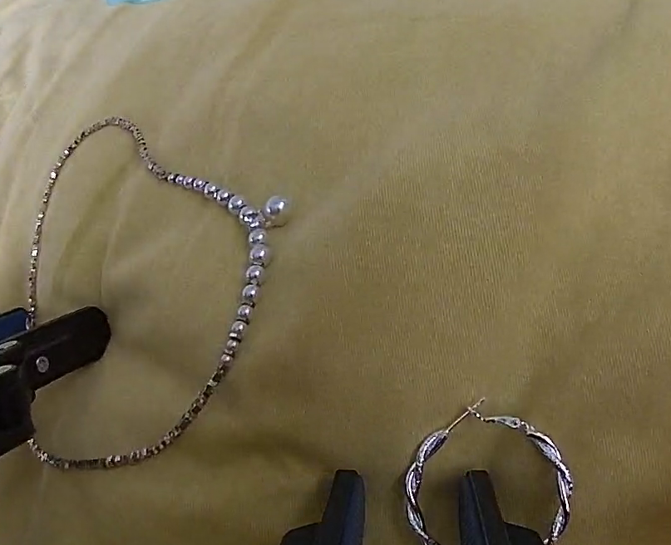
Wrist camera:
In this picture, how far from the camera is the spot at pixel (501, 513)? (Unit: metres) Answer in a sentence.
It's roughly 0.088 m from the lens.
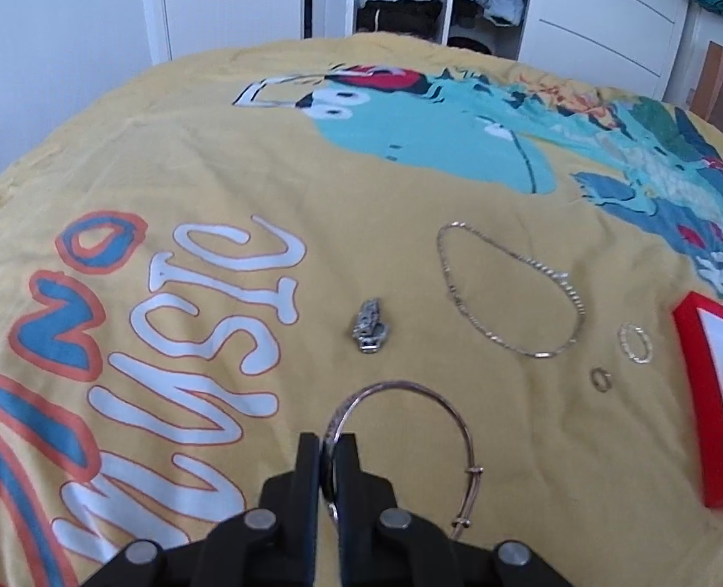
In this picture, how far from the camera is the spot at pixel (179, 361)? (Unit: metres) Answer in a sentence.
It's roughly 0.216 m from the lens.
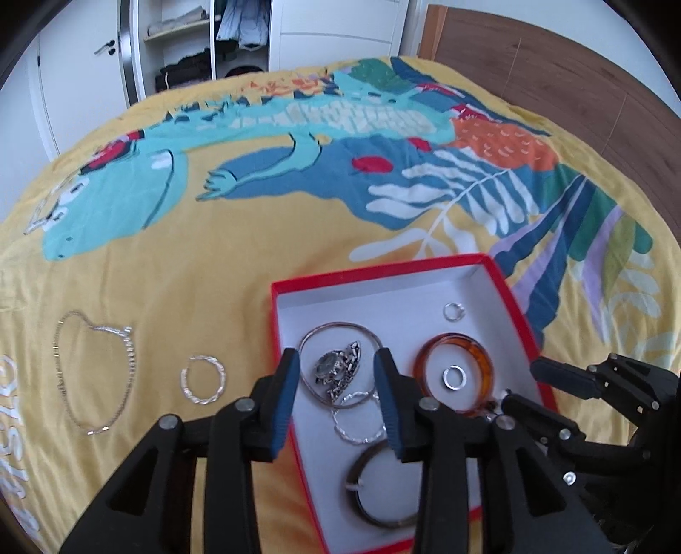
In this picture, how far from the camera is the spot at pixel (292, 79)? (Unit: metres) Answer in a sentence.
It's roughly 0.675 m from the lens.
